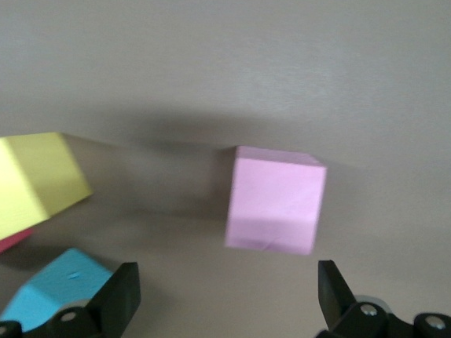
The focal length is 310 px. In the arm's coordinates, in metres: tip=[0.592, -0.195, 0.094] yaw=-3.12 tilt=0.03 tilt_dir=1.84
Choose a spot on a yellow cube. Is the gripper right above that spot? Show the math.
Yellow cube: pixel (40, 179)
Going straight down, the gripper lands at: (232, 232)
Error right in the image ≈ -0.135 m
Error up in the image ≈ 0.037 m
Image right, in the arm's axes = (cos(yaw), sin(yaw)) = (cos(-3.12), sin(-3.12)) = (-1.000, -0.022)
Image up, in the arm's axes = (-sin(yaw), cos(yaw)) = (0.022, -1.000)
Move = error right × image right + error up × image up = -0.135 × (-1.000, -0.022) + 0.037 × (0.022, -1.000) = (0.136, -0.034) m
Target = tip + move = (0.592, -0.195) + (0.136, -0.034) = (0.728, -0.229) m
Length of the move = √(0.136² + (-0.034)²) = 0.140 m
Lined up (within 0.02 m)? 0.140 ≥ 0.02, so no
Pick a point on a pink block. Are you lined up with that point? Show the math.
Pink block: pixel (277, 185)
Going straight down, the gripper lands at: (232, 232)
Error right in the image ≈ 0.032 m
Error up in the image ≈ 0.032 m
Image right, in the arm's axes = (cos(yaw), sin(yaw)) = (cos(-3.12), sin(-3.12)) = (-1.000, -0.022)
Image up, in the arm's axes = (-sin(yaw), cos(yaw)) = (0.022, -1.000)
Move = error right × image right + error up × image up = 0.032 × (-1.000, -0.022) + 0.032 × (0.022, -1.000) = (-0.031, -0.033) m
Target = tip + move = (0.592, -0.195) + (-0.031, -0.033) = (0.561, -0.228) m
Length of the move = √((-0.031)² + (-0.033)²) = 0.045 m
Lined up (within 0.02 m)? 0.045 ≥ 0.02, so no
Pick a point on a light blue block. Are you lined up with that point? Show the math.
Light blue block: pixel (73, 278)
Going straight down, the gripper lands at: (232, 232)
Error right in the image ≈ -0.132 m
Error up in the image ≈ -0.049 m
Image right, in the arm's axes = (cos(yaw), sin(yaw)) = (cos(-3.12), sin(-3.12)) = (-1.000, -0.022)
Image up, in the arm's axes = (-sin(yaw), cos(yaw)) = (0.022, -1.000)
Move = error right × image right + error up × image up = -0.132 × (-1.000, -0.022) + (-0.049) × (0.022, -1.000) = (0.131, 0.052) m
Target = tip + move = (0.592, -0.195) + (0.131, 0.052) = (0.723, -0.143) m
Length of the move = √(0.131² + 0.052²) = 0.141 m
Lined up (within 0.02 m)? 0.141 ≥ 0.02, so no
